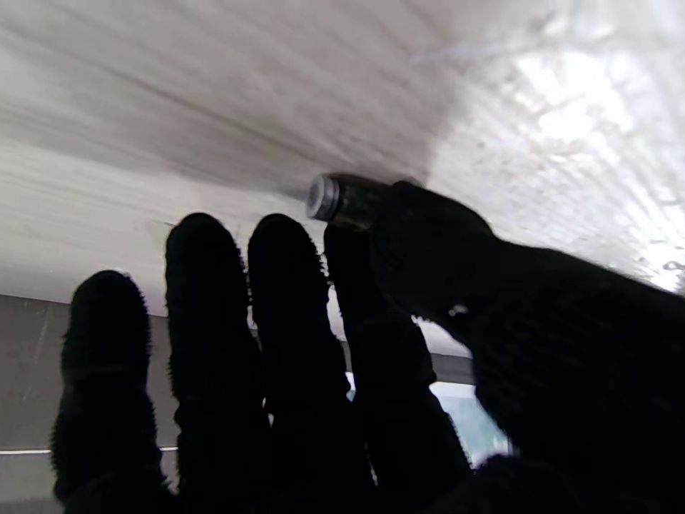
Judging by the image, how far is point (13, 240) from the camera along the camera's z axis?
0.539 ft

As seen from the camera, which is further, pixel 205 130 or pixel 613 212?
pixel 613 212

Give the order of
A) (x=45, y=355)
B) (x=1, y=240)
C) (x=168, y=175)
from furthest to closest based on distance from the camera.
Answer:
(x=45, y=355)
(x=1, y=240)
(x=168, y=175)

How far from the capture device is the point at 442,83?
0.06m

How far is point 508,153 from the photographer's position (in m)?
0.08

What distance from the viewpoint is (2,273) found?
240mm

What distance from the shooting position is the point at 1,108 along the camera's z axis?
0.07 m

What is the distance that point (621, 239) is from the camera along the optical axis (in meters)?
0.11

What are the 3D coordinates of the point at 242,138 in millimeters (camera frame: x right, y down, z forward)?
(-20, -24, 77)

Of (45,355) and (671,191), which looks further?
(45,355)

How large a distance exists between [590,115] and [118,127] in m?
0.09

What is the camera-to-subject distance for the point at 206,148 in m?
0.08

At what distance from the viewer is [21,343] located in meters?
0.38

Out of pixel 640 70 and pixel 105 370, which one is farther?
pixel 105 370

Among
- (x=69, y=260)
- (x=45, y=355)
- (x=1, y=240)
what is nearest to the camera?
(x=1, y=240)

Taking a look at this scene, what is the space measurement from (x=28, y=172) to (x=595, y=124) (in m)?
0.13

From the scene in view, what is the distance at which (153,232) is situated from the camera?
139 mm

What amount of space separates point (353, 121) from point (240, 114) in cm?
2.0

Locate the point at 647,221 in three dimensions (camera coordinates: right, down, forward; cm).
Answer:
(7.9, -0.9, 10.2)

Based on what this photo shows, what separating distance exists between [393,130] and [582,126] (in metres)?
0.03

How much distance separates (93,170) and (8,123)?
20mm

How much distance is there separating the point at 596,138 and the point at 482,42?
0.108 feet

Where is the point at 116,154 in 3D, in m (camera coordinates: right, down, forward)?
(-0.051, -0.023, 0.086)
